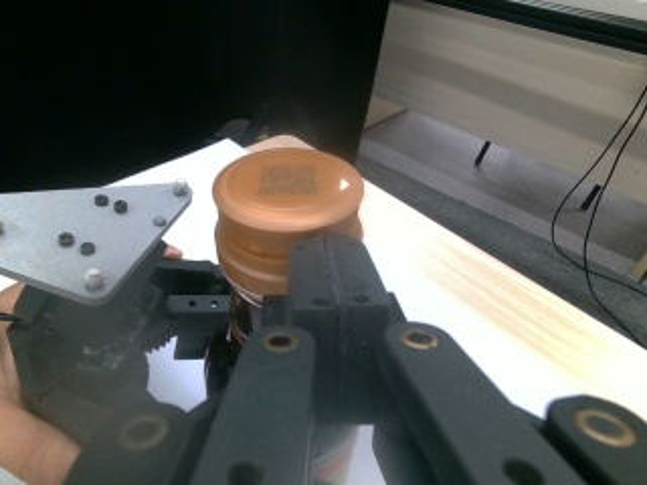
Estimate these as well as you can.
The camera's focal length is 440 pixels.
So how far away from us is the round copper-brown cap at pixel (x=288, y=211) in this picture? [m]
0.11 metres

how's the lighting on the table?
it's very bright, with much of the tabletop washed out to white.

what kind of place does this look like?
indoors, at a table in a carpeted room

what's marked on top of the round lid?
a dark square printed code

